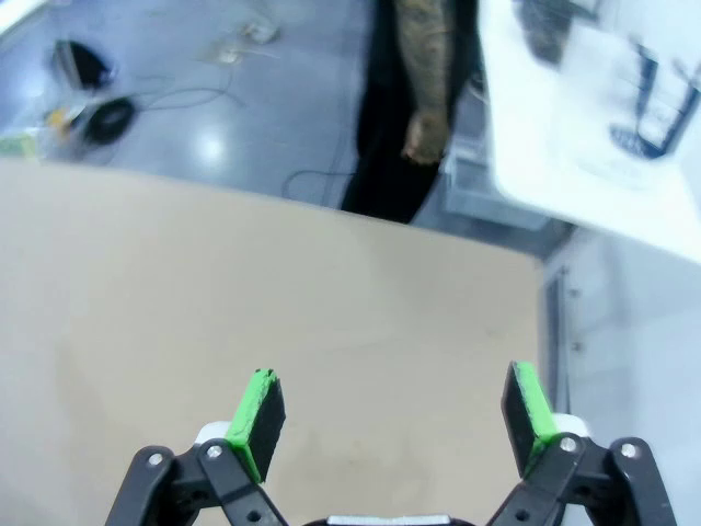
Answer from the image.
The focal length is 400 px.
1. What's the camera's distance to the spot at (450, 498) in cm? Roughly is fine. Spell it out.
Thirty-five centimetres.
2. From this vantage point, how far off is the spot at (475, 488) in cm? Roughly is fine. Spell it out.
Thirty-six centimetres.
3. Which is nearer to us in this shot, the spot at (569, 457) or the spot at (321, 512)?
The spot at (569, 457).
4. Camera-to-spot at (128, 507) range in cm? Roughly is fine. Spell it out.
Six centimetres.
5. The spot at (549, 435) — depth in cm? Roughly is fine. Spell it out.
Eight centimetres.
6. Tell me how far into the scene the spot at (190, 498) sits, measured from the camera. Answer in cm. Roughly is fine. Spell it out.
Eight centimetres.
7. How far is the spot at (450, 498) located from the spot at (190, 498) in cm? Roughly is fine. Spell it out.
Thirty-five centimetres.
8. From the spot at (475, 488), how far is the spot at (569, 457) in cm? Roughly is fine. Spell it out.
Thirty-five centimetres.
